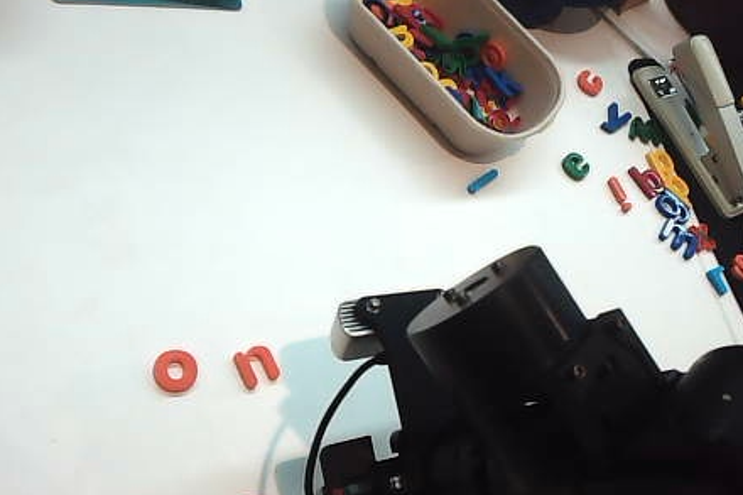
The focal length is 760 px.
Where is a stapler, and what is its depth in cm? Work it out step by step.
Location: (715, 146)
Edge pixels: (674, 67), (737, 214)
Size in pixels = √((737 - 674)² + (214 - 67)²) = 160 px
Real size ≈ 14.4 cm
Distance from the camera = focal length · real size / size in pixels = 760 · 14.4 / 160 = 68.4 cm
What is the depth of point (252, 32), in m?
0.567
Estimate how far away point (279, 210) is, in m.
0.516
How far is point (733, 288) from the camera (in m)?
0.652
